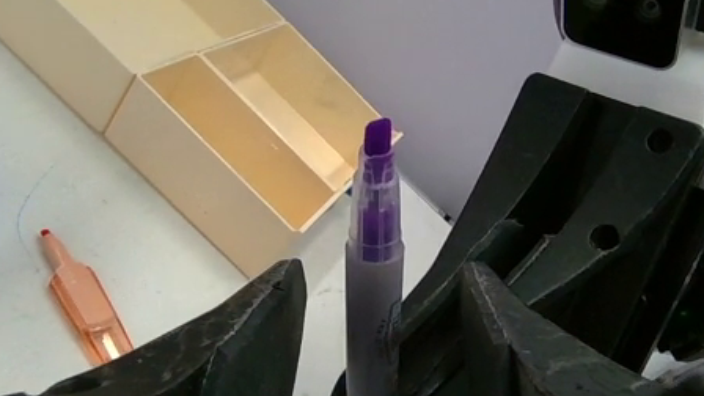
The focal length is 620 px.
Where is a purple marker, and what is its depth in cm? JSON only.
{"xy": [376, 238], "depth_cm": 11.0}
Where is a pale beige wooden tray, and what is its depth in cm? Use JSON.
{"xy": [146, 33], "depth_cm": 58.7}
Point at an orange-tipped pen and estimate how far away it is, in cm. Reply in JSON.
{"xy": [76, 286], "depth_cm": 38.5}
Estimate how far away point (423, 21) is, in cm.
70.4
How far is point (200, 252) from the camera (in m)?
0.479
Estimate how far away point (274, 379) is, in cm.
12.2
